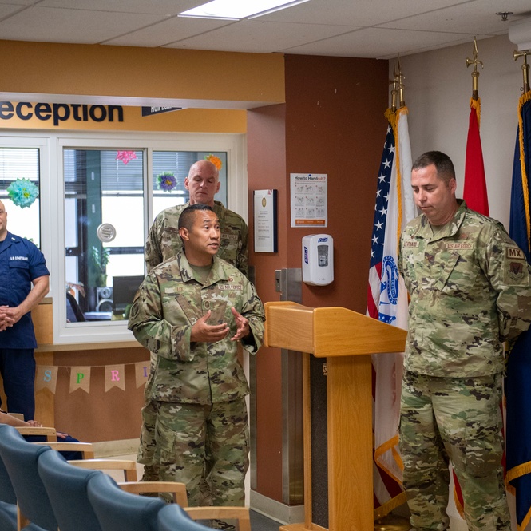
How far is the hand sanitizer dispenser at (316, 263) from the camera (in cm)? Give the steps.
Opposite edges: (318, 234), (319, 286)
Physical size ≈ 29.7 cm
Apparent size = √((319 − 318)² + (286 − 234)²) = 52 px
Focal length ≈ 920 px
Distance = focal length × physical size ÷ apparent size = 920 × 29.7 ÷ 52 = 525.5 cm
